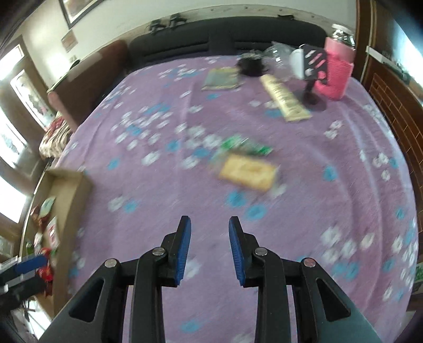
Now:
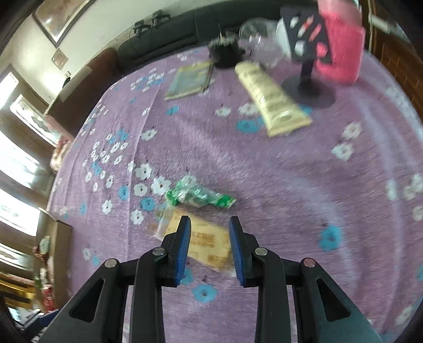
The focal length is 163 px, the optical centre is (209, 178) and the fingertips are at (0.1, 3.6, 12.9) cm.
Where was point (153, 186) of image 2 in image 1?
[207, 140]
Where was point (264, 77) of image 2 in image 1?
[283, 86]
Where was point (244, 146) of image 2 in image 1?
[272, 123]
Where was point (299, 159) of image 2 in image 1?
[306, 134]
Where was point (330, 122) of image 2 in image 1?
[323, 119]
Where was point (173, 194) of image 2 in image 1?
[227, 144]
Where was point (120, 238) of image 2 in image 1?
[169, 181]
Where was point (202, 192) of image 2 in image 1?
[250, 143]
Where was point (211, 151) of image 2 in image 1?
[251, 123]
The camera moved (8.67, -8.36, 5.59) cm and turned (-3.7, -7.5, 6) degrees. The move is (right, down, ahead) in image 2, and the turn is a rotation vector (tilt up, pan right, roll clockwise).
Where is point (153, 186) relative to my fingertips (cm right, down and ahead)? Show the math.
Same point in image 1: (207, 140)
Lens distortion: small
Corrected for the turn = (207, 140) rotated by (3.7, 7.5, -6) degrees = (224, 128)
Parallax in x = 224 - 153 = 71 px
Pixels from centre = 224 - 209 = 15 px
Depth = (focal length * move right - pixels from centre * move ahead) / parallax = (163 * 8.67 - 15 * 5.59) / 71 = (1413.21 - 83.85) / 71 = 1329.36 / 71 = 18.7 cm
Right of the camera ~ -6.7 cm
Down from the camera ~ 1.0 cm
Offset = (right, down, depth) - fingertips = (-6.7, 1.0, 18.7) - (0.1, 3.6, 12.9) = (-6.8, -2.6, 5.8) cm
Would the fingertips close on that exact spot? no
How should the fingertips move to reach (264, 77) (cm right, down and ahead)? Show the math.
Same point in image 1: (283, 86)
Lens distortion: too large to triangulate
Depth by eye ~ 17.8 cm
Right of the camera ~ 7.2 cm
Down from the camera ~ -13.4 cm
Offset = (right, down, depth) - fingertips = (7.2, -13.4, 17.8) - (0.1, 3.6, 12.9) = (7.1, -17.0, 4.9) cm
Would the fingertips close on that exact spot? no
